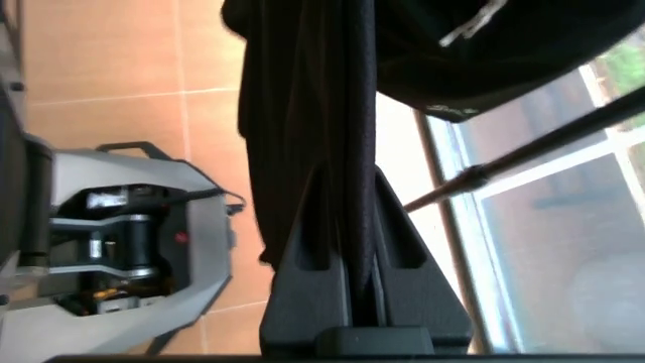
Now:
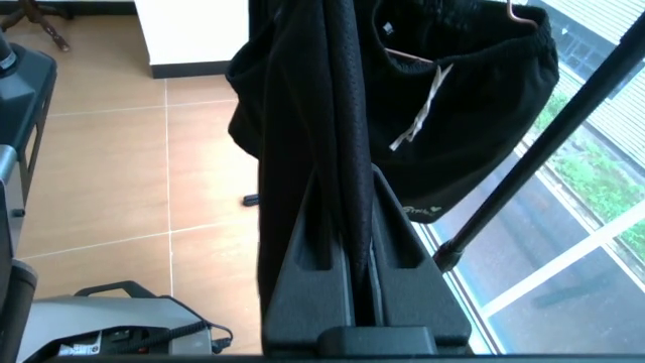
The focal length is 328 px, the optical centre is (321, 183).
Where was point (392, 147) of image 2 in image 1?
[443, 42]
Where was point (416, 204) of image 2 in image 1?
[452, 104]
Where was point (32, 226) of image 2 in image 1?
[39, 70]
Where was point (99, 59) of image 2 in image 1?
out of view
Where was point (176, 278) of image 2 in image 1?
[190, 141]
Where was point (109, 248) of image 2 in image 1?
[121, 103]
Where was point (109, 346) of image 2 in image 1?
[134, 199]
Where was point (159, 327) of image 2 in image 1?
[178, 188]
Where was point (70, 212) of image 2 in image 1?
[75, 59]
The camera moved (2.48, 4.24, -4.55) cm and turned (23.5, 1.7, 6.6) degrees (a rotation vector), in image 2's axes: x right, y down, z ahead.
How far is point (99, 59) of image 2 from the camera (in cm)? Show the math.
In image 1: out of view, so can't triangulate
Depth ≈ 196.8 cm
